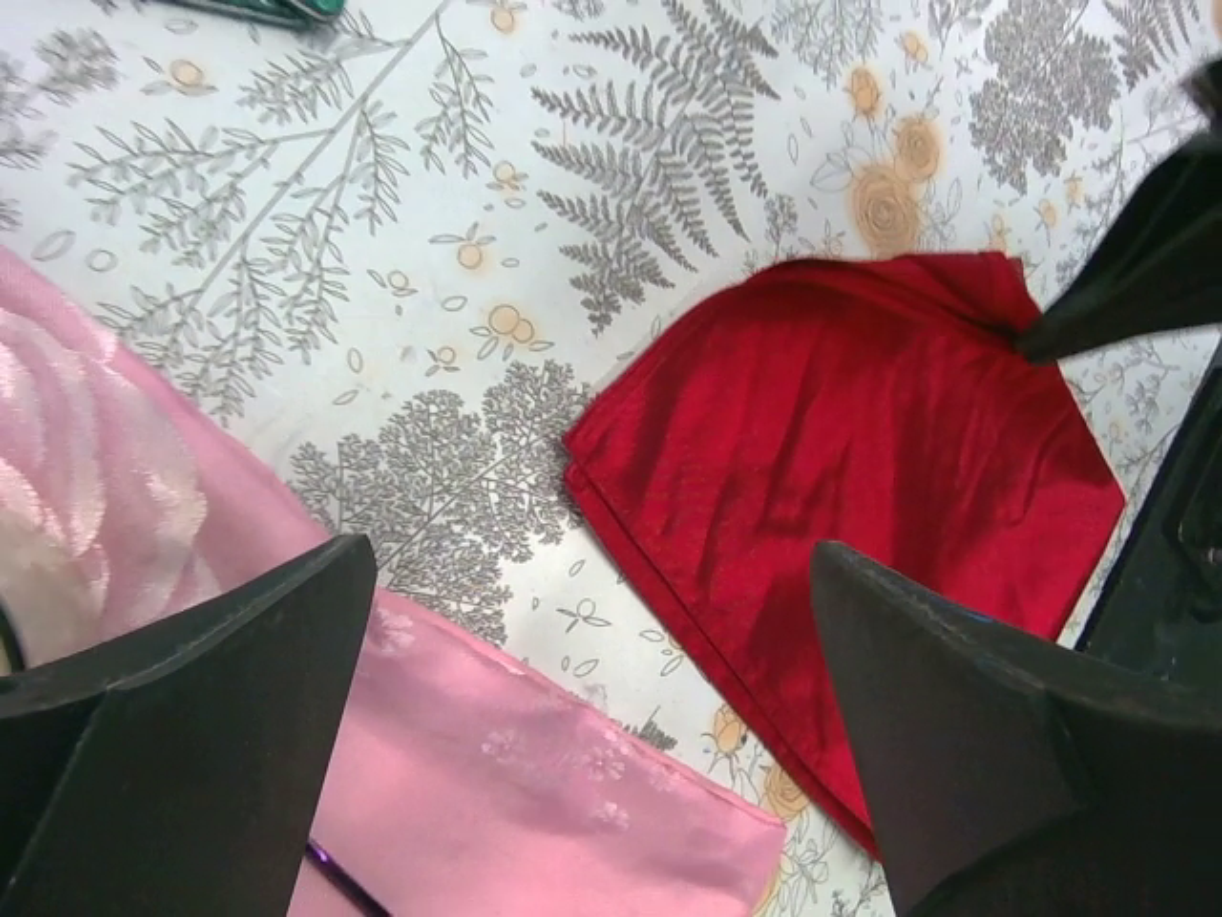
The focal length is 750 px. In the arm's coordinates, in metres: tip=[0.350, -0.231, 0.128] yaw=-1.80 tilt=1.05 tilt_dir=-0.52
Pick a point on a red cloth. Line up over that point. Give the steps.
Red cloth: pixel (850, 402)
Where the gripper would land: (446, 550)
Gap right in the picture ≈ 0.174 m
Gap up in the picture ≈ 0.064 m
Picture right, in the arm's axes = (cos(yaw), sin(yaw)) = (cos(-1.80), sin(-1.80)) = (-0.227, -0.974)
Picture up, in the arm's axes = (-sin(yaw), cos(yaw)) = (0.974, -0.227)
Move = gap right * picture right + gap up * picture up = 0.174 * (-0.227, -0.974) + 0.064 * (0.974, -0.227) = (0.023, -0.184) m
Goal = tip + move = (0.350, -0.231) + (0.023, -0.184) = (0.373, -0.415) m
Length of the move = sqrt(0.023^2 + (-0.184)^2) = 0.185 m
Lined up to begin with (within 0.02 m)? 0.185 >= 0.02, so no
